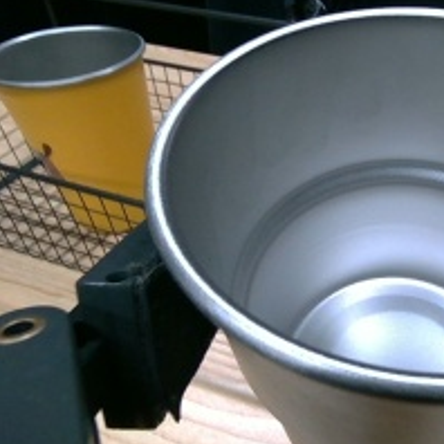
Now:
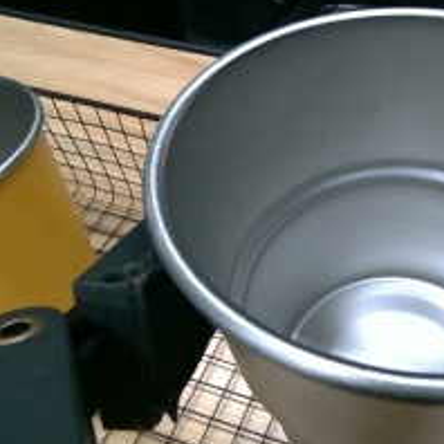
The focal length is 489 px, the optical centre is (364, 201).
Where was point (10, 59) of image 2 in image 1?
hidden
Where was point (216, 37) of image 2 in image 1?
hidden
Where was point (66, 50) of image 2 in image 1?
hidden
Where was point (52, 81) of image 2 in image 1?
hidden
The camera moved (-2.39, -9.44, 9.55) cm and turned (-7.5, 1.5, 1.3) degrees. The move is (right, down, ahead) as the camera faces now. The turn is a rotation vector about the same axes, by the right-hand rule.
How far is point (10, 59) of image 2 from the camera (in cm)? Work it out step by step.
Same point in image 1: hidden, so can't triangulate
Depth ≈ 40.3 cm
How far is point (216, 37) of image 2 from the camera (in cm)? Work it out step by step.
Same point in image 1: hidden, so can't triangulate
Depth ≈ 145.9 cm
